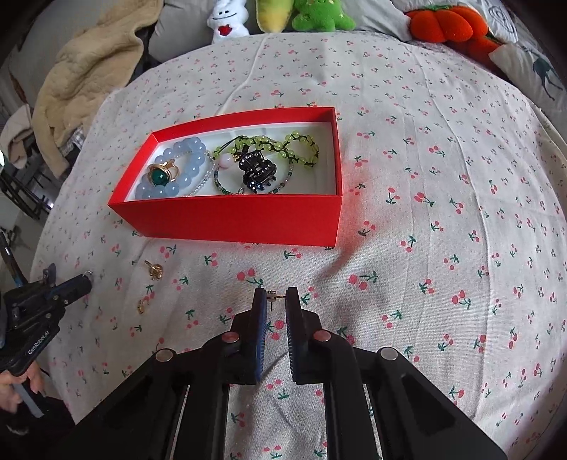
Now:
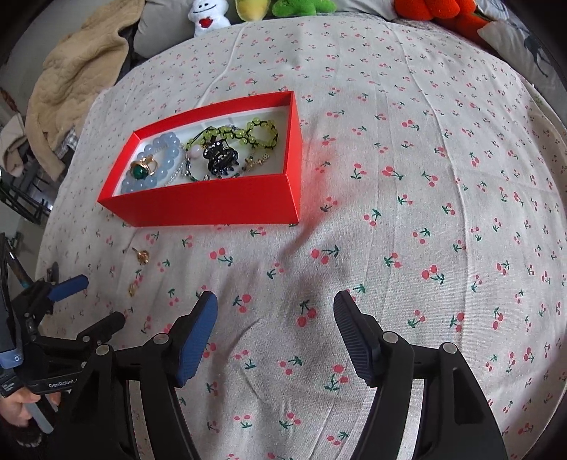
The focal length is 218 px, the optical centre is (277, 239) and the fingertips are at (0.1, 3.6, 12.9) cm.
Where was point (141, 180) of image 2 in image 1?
[160, 186]
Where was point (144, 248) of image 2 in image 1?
[157, 262]
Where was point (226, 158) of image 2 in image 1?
[267, 171]
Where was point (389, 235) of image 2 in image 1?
[424, 261]
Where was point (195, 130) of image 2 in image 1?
[222, 138]
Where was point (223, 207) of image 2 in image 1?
[259, 225]
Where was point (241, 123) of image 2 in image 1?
[276, 135]
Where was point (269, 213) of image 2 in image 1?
[308, 234]
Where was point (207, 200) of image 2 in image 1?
[240, 215]
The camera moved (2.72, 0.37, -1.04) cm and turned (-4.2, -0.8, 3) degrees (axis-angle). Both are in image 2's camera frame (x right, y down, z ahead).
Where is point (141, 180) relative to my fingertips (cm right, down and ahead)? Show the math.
Match in image 1: (160, 186)
Lens distortion: too large to triangulate
Depth: about 16.4 cm
Right of the camera: about -12.3 cm
Down from the camera: about -5.3 cm
From the fingertips = (right, down, depth) - fingertips = (-12.3, -5.3, 16.4) - (0.1, 3.6, 12.9) = (-12.4, -8.9, 3.5) cm
Is that point where the fingertips would close? no
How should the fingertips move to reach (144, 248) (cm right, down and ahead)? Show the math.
Match in image 1: (157, 262)
Lens distortion: too large to triangulate
Depth: about 18.3 cm
Right of the camera: about -12.9 cm
Down from the camera: about 0.9 cm
From the fingertips = (right, down, depth) - fingertips = (-12.9, 0.9, 18.3) - (0.1, 3.6, 12.9) = (-13.0, -2.7, 5.4) cm
Is that point where the fingertips would close? no
